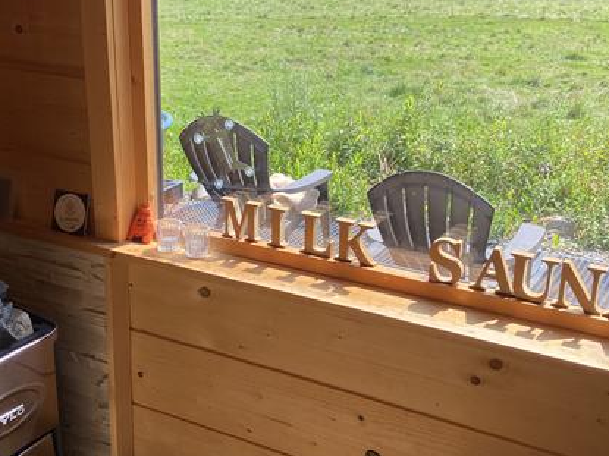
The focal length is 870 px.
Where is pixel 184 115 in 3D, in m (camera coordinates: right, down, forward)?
(-0.28, -0.26, 1.97)

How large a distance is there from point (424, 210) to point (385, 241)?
0.36 ft

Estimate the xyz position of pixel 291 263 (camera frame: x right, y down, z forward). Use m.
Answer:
(-0.03, 0.08, 1.89)

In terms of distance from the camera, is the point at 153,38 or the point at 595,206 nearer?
the point at 595,206

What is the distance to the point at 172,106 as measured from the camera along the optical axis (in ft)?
6.47

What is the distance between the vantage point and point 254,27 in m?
1.86

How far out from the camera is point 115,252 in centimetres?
196

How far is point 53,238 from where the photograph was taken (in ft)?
6.68

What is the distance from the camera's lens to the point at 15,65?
2.02 metres

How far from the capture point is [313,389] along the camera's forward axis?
1825 mm

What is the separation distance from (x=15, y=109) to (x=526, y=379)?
4.32 ft

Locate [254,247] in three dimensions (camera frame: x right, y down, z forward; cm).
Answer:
(-11, 4, 192)

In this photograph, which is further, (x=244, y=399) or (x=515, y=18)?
(x=244, y=399)

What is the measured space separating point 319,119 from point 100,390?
86 centimetres

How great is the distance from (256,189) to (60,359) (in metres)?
0.68

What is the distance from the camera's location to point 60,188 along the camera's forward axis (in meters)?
2.06

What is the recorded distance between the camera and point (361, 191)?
5.96 feet

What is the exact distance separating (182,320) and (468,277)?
2.09 ft

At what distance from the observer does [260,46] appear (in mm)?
1859

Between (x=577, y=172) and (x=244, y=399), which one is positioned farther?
(x=244, y=399)

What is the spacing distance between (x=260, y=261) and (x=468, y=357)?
1.70 feet
